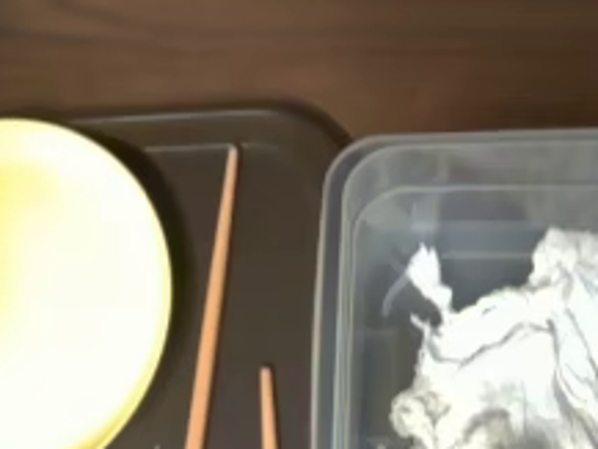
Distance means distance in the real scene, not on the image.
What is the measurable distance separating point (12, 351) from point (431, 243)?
19.4 cm

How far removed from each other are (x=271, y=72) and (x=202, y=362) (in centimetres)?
14.5

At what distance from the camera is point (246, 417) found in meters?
0.382

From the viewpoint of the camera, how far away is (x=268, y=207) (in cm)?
41.3

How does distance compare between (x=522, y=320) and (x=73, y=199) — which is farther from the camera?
(x=73, y=199)

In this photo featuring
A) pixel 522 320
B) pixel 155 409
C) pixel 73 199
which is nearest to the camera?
pixel 522 320

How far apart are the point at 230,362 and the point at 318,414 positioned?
0.385 ft

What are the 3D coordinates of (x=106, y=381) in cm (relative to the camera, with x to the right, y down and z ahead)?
(-8.7, 7.1, 39.2)

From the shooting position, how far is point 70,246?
0.417 meters

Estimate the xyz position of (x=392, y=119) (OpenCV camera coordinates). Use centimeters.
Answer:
(4.0, -4.7, 42.5)

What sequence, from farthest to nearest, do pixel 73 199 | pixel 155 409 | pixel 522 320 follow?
pixel 73 199
pixel 155 409
pixel 522 320

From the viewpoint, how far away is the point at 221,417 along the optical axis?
1.254 ft

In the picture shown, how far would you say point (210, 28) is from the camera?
1.485 ft

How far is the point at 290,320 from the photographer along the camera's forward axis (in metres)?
0.394

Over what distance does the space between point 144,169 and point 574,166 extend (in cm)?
19.4

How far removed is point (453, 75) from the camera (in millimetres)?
430

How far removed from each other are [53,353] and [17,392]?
0.024 metres

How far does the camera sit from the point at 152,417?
38.5 centimetres

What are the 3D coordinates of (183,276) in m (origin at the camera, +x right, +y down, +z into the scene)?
(-0.053, 0.024, 0.406)

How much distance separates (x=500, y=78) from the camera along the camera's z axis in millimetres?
426

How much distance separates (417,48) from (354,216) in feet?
0.523
